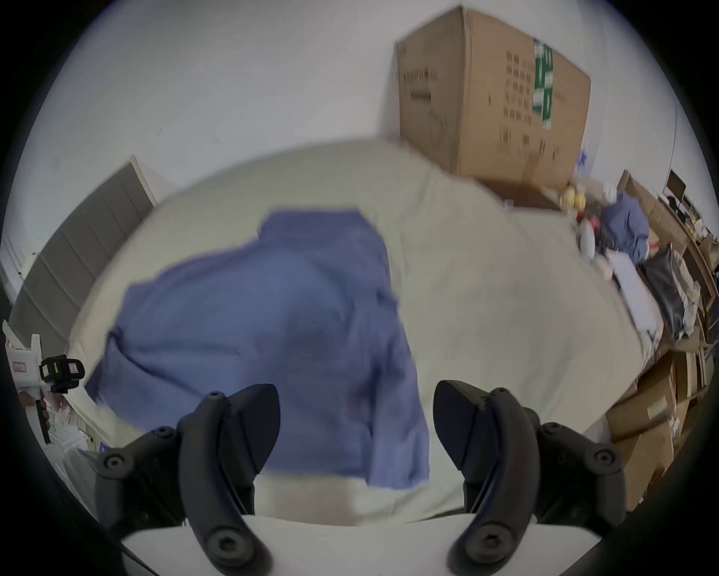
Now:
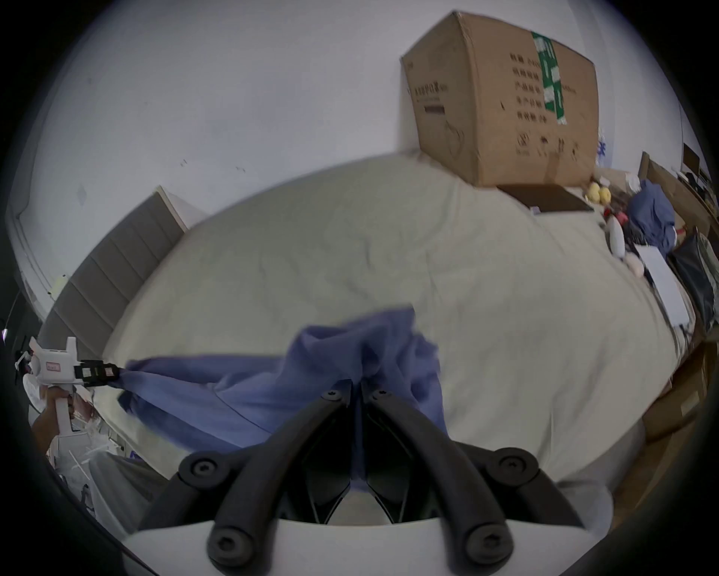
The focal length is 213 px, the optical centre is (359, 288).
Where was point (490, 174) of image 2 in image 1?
[468, 165]
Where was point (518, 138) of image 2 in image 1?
[501, 134]
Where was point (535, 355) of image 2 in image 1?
[504, 341]
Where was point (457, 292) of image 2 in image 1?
[429, 275]
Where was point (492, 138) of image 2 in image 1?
[476, 132]
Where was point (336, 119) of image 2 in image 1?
[319, 97]
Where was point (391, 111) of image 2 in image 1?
[377, 94]
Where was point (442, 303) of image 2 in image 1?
[414, 285]
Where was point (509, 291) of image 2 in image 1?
[481, 278]
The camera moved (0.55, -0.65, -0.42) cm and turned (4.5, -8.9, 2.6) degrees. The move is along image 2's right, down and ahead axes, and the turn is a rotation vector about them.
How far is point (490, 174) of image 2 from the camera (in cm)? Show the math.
Match in image 1: (468, 165)
Lens distortion: too large to triangulate
Depth ≈ 46.0 cm
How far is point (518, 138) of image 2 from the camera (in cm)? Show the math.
Match in image 1: (501, 134)
Lens distortion: too large to triangulate
Depth ≈ 37.0 cm
